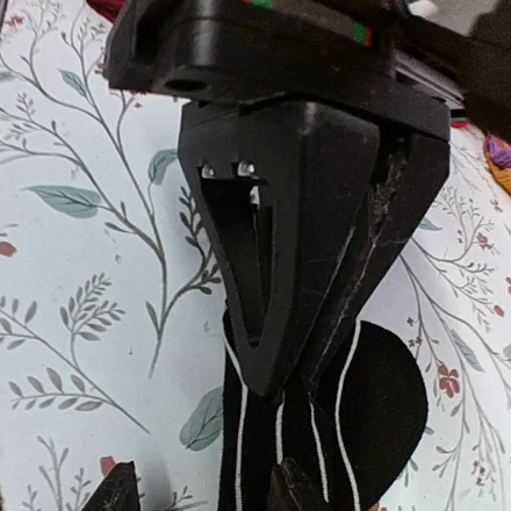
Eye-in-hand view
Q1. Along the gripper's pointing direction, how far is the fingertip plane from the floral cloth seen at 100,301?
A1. Approx. 5.7 cm.

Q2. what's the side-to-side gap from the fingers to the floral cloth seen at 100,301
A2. 3.6 cm to the left.

